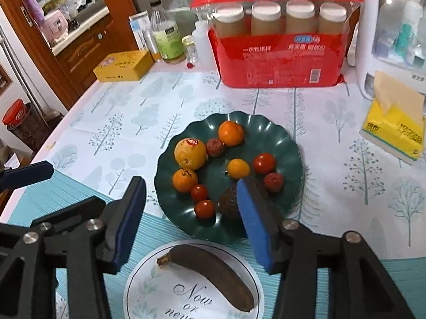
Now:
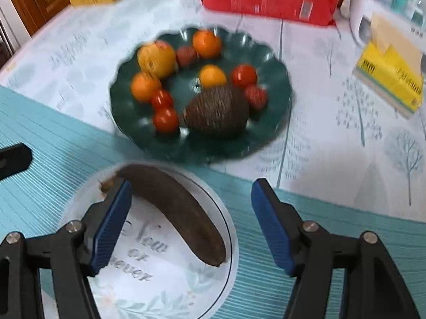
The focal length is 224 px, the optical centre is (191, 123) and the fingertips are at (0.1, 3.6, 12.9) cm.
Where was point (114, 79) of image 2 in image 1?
[156, 171]
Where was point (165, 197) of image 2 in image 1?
[207, 265]
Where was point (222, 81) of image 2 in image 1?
[246, 171]
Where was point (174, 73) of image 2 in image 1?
[205, 163]
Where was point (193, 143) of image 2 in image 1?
[226, 226]
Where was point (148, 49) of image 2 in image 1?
[182, 147]
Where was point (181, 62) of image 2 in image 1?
[210, 153]
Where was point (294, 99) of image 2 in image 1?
[306, 174]
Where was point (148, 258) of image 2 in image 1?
[198, 309]
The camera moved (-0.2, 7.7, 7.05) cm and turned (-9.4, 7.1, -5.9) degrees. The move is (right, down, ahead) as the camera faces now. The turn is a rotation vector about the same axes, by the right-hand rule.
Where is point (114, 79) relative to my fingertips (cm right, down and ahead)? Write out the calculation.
Same point in image 1: (156, 171)
Lens distortion: too large to triangulate
Estimated depth ≈ 30.1 cm
Right of the camera ≈ -10.9 cm
Down from the camera ≈ -6.2 cm
Offset = (right, down, depth) - fingertips = (-10.9, -6.2, 30.1) - (0.1, 3.6, 12.9) = (-11.0, -9.8, 17.2) cm
Between the fingers? no
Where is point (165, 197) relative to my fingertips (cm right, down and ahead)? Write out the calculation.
Same point in image 1: (207, 265)
Lens distortion: too large to triangulate
Estimated depth ≈ 19.9 cm
Right of the camera ≈ -2.4 cm
Down from the camera ≈ 6.9 cm
Offset = (right, down, depth) - fingertips = (-2.4, 6.9, 19.9) - (0.1, 3.6, 12.9) = (-2.5, 3.3, 7.0) cm
Between the fingers? no
